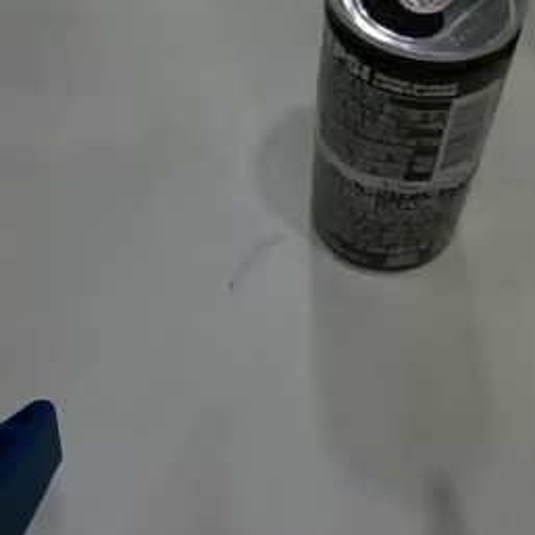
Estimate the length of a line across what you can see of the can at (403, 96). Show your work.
Real size ≈ 4.9 cm
Endpoints: (319, 75), (493, 119)
Size in the image = sqrt((493 - 319)^2 + (119 - 75)^2) = 179 px
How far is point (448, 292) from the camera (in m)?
0.277
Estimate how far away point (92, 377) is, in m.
0.243
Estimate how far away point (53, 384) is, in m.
0.241
